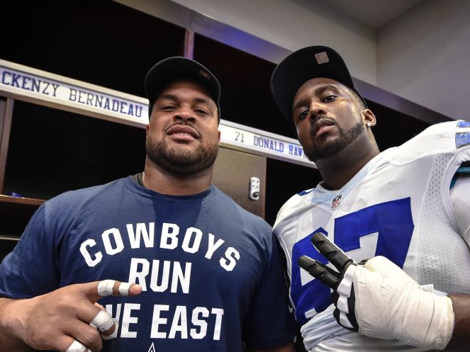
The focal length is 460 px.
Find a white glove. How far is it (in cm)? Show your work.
Location: (381, 299)
Endpoints: (300, 257), (450, 337)
Size in pixels = sqrt((450 - 300)**2 + (337 - 257)**2) = 170 px
Actual size ~ 30.8 cm
Depth = focal length * actual size / size in pixels = 460 * 30.8 / 170 = 83.3 cm
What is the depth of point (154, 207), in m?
1.128
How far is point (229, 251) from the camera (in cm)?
112.6
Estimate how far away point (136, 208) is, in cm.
111.7
